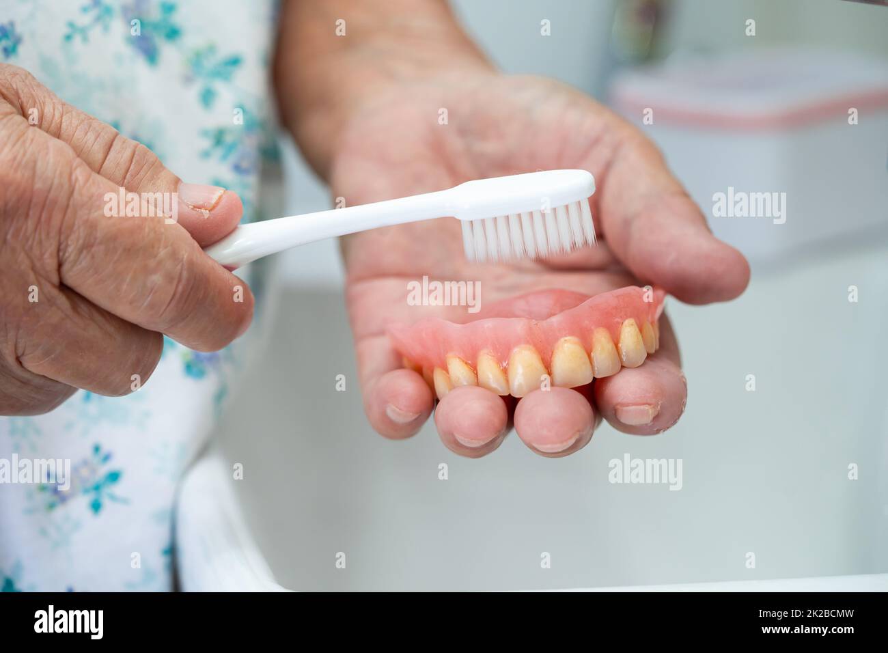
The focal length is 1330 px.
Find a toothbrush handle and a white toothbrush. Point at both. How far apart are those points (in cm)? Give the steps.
Toothbrush handle: at (322, 227), depth ≈ 30.6 cm
White toothbrush: at (475, 204), depth ≈ 32.0 cm
Gap in the image plane ≈ 3.6 cm
Depth gap = 32.0 - 30.6 = 1.4 cm
Distance = √(gap in the image plane² + depth gap²) = √(3.6² + 1.4²) = 3.9 cm
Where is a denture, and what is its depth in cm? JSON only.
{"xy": [535, 342], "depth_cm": 30.9}
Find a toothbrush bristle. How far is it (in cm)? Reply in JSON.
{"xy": [529, 233], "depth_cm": 33.0}
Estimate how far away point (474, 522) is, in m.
0.401
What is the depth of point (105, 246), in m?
0.277
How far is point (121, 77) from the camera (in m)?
0.368
